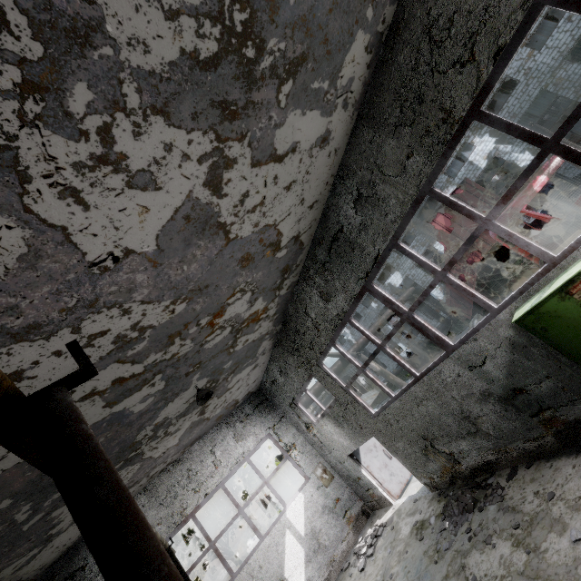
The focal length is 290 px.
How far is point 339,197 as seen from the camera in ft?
22.0

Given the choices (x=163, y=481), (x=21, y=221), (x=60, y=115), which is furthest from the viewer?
(x=163, y=481)

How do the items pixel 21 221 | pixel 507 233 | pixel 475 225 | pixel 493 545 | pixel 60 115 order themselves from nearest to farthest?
pixel 60 115, pixel 21 221, pixel 507 233, pixel 493 545, pixel 475 225

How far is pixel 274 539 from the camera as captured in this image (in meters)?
10.6

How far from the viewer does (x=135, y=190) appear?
3.33m

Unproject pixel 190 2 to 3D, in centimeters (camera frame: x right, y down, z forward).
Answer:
(-90, -259, 261)

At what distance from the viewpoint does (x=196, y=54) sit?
2912 millimetres

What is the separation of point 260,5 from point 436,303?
24.4 meters

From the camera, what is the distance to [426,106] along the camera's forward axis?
4.86 m

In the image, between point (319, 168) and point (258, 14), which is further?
point (319, 168)

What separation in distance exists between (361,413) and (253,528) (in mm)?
6066

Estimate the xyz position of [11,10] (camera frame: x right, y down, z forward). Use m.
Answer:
(-1.85, -1.86, 1.93)

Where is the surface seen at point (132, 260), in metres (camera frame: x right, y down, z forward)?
(-2.12, -0.41, 3.92)

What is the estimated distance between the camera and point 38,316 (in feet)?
11.2

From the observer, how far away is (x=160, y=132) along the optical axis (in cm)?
312

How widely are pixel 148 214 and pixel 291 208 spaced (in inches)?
122

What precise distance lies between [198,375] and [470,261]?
1148 centimetres

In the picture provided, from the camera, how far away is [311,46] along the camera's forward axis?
3871 millimetres

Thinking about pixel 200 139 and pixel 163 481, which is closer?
pixel 200 139

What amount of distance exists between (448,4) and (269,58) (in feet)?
9.57

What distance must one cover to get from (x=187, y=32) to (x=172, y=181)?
4.82ft

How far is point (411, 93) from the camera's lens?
4922 mm
